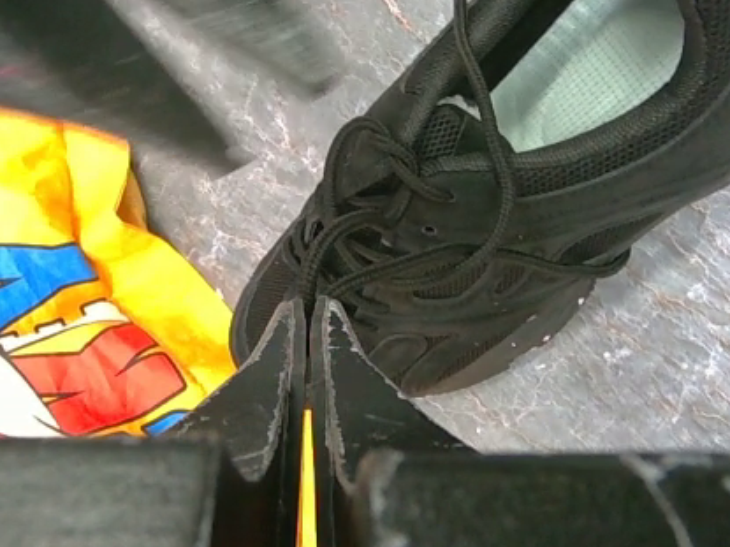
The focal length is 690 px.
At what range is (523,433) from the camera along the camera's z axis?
312 millimetres

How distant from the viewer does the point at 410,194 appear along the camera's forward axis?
200mm

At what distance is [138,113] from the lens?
5.97 inches

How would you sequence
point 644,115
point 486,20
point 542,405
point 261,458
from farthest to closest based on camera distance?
point 542,405 > point 486,20 > point 644,115 > point 261,458

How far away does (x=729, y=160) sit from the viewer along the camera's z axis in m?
0.196

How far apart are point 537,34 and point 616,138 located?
6.1 centimetres

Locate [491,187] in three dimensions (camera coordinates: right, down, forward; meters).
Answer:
(0.035, -0.024, 0.194)

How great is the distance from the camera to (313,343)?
0.398 feet

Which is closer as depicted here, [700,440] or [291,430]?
[291,430]

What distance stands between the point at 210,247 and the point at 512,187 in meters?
0.245

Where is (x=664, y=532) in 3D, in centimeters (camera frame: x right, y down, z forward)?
(1.4, 1.2, 3.3)

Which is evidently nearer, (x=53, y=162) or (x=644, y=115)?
(x=644, y=115)

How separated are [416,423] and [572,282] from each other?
0.546 feet

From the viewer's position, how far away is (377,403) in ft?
0.306

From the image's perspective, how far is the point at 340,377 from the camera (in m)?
0.103

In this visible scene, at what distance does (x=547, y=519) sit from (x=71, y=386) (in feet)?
1.132

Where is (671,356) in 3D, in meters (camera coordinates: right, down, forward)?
(0.117, 0.031, 0.273)

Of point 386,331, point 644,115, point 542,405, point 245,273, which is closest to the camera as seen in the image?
point 644,115

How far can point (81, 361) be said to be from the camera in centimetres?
34.7

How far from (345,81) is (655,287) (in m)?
0.167

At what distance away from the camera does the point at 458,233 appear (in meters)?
0.208

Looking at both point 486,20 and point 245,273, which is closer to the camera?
point 486,20

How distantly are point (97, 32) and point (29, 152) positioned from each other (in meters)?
0.292
